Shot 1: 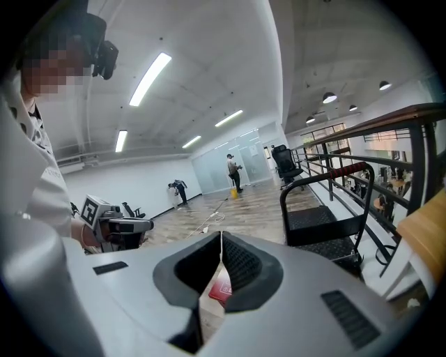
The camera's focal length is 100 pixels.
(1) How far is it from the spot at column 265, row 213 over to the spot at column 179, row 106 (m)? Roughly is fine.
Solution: The distance separating the spot at column 265, row 213 and the spot at column 179, row 106 is roughly 4.3 m.
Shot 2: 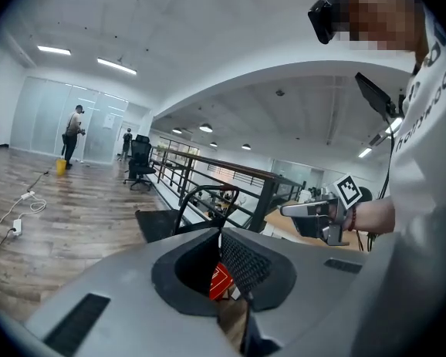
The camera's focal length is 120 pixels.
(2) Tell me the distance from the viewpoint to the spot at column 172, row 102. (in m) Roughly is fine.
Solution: The distance between the lens and the spot at column 172, row 102 is 2.7 m.
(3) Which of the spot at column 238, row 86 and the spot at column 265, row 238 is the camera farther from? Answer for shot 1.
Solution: Of the spot at column 238, row 86 and the spot at column 265, row 238, the more remote from the camera is the spot at column 238, row 86.
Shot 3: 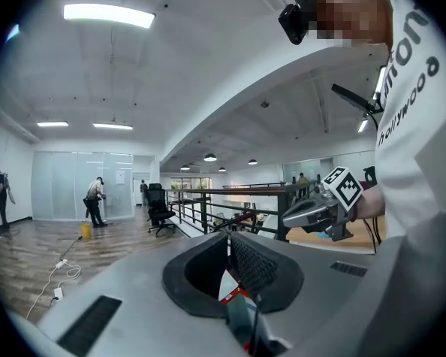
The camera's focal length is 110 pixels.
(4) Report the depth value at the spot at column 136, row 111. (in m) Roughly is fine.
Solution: The distance between the lens and the spot at column 136, row 111 is 3.1 m.
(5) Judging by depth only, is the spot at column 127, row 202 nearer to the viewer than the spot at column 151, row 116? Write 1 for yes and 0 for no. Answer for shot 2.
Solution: 1
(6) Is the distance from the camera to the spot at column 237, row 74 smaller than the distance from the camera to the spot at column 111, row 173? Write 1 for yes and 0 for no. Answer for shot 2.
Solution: 1
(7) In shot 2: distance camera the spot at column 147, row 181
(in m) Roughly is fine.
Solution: Along the camera's viewing axis, the spot at column 147, row 181 is 2.5 m out.
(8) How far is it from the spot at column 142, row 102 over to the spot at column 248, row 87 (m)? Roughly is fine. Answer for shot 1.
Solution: Between the spot at column 142, row 102 and the spot at column 248, row 87, the distance is 3.7 m.
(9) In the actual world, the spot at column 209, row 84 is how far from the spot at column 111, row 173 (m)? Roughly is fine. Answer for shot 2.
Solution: The straight-line distance between the spot at column 209, row 84 and the spot at column 111, row 173 is 3.3 m.
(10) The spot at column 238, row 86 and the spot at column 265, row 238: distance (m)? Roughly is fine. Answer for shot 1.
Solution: Measured point to point, the spot at column 238, row 86 and the spot at column 265, row 238 are 4.6 m apart.
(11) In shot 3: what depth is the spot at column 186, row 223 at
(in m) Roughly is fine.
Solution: From where the picture was taken, the spot at column 186, row 223 is about 2.7 m away.
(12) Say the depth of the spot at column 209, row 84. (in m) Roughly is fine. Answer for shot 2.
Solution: The distance from the camera to the spot at column 209, row 84 is 1.6 m.
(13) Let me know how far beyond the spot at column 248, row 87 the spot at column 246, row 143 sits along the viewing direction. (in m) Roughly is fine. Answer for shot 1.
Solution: Depth-wise, the spot at column 246, row 143 exceeds the spot at column 248, row 87 by 1.6 m.
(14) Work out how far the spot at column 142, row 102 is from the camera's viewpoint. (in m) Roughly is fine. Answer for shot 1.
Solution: Measured from the camera, the spot at column 142, row 102 is 2.3 m away.
